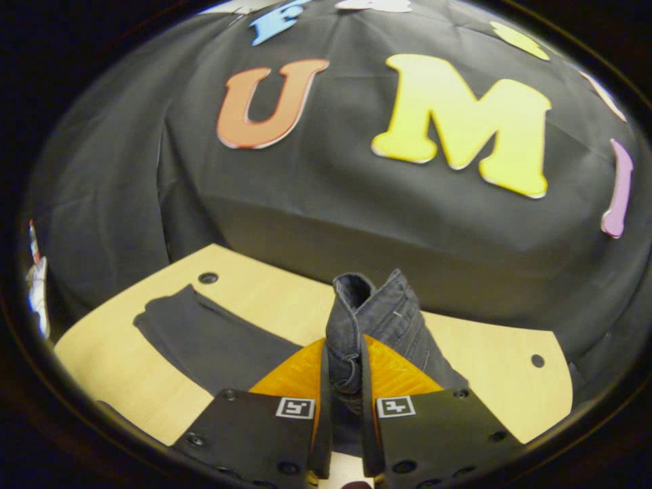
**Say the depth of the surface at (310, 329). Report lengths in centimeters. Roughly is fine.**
Around 40 cm

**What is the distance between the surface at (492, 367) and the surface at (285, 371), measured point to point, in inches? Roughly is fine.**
Around 19 in

